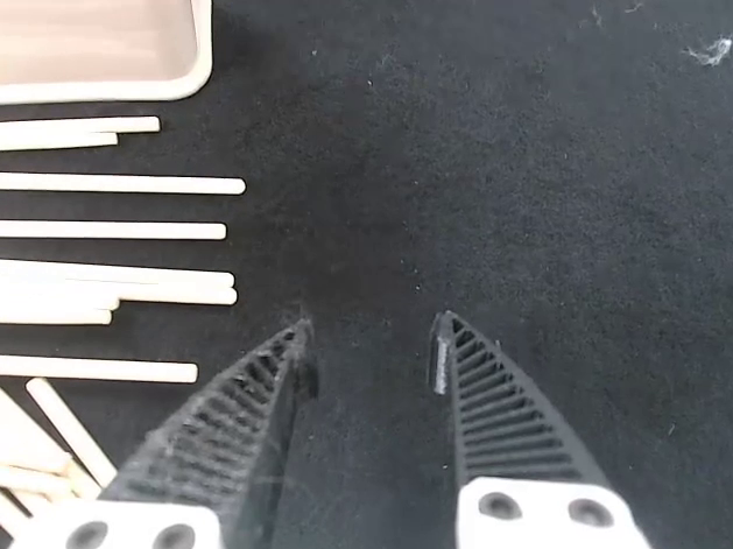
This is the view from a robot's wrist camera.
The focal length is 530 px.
(1) What is the Euclidean distance between point 338,89 and point 612,155? (Unit: inches) A rough figure will do.
Solution: ~5 in.
(2) Identify the one closer to the camera: point 163,326 or point 612,155.
Solution: Point 163,326.
(3) Of point 338,89 and point 413,504, which has the smaller depth?
Solution: Point 413,504.
(4) So is point 75,134 further from the camera than 10 in, would you say? (yes/no)
Solution: No.
(5) From the camera, how far is point 403,417? (Unit: inches) A rough figure will do.
Solution: ~7 in.
(6) How far is point 234,400 from me, looking through this camera? (Unit: inches) A rough figure will do.
Solution: ~4 in.
(7) Not the pixel distance, the real one: how far is point 75,134 from point 234,400? (Unit: inches) A rough figure will do.
Solution: ~6 in.
